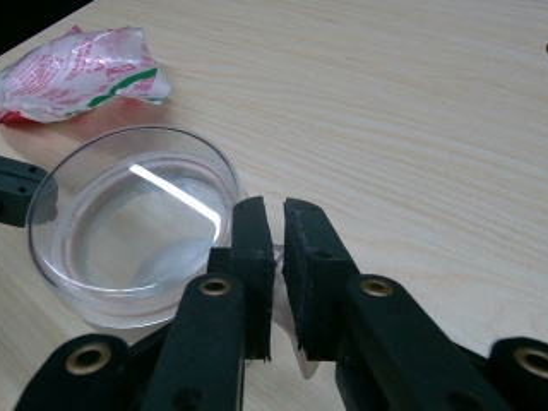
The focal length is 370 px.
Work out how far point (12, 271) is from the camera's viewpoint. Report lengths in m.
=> 0.239m.
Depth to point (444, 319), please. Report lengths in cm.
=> The camera is 20.4cm from point (444, 319).
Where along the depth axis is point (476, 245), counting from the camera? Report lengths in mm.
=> Depth: 229mm.
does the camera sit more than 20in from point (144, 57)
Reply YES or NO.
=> NO
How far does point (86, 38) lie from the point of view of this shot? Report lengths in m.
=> Maybe 0.311m.
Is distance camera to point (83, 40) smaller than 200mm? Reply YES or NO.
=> NO
